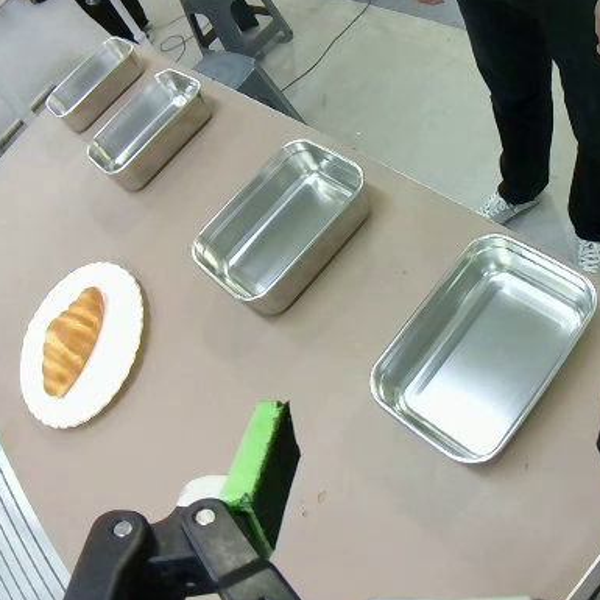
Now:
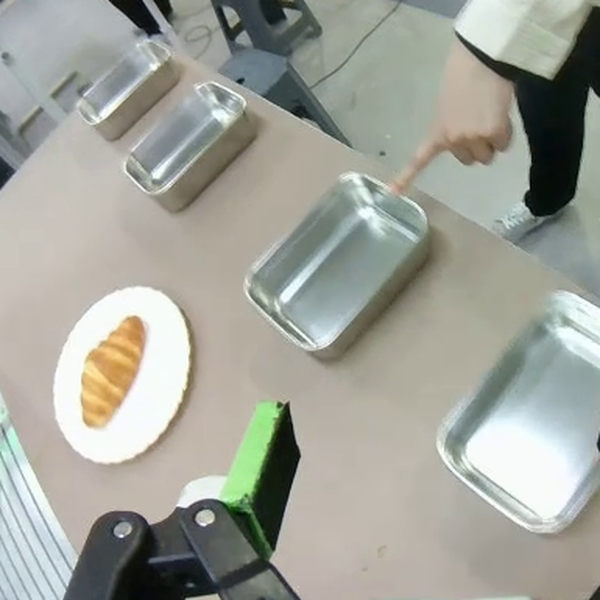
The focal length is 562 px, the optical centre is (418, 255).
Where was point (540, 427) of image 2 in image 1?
[477, 370]
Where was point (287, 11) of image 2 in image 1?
[259, 17]
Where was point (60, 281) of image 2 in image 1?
[28, 264]
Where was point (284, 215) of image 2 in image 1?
[235, 186]
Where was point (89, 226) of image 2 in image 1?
[56, 212]
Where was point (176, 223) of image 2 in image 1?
[136, 202]
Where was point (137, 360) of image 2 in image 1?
[96, 329]
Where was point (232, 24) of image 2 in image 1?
[205, 31]
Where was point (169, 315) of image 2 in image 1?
[125, 285]
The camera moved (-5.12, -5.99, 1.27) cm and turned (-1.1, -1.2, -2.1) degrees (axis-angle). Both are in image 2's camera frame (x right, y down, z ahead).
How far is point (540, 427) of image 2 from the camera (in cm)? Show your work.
Same point in image 1: (477, 370)
Lens distortion: too large to triangulate
Depth by eye ≈ 48.7 cm
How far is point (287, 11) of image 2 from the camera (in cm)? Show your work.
Same point in image 1: (259, 17)
Lens distortion: too large to triangulate
Depth by eye ≈ 240.3 cm
